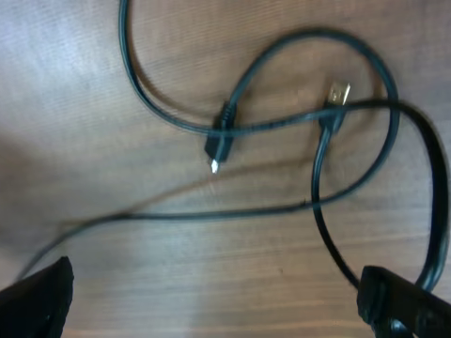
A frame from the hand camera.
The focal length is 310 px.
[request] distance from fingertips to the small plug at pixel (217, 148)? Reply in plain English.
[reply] It measures 5.5 inches.
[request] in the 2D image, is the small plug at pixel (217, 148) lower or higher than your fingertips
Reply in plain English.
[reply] The small plug at pixel (217, 148) is higher in the 2D image.
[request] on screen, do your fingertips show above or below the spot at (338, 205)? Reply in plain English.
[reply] The fingertips appear below the spot at (338, 205) in the photo.
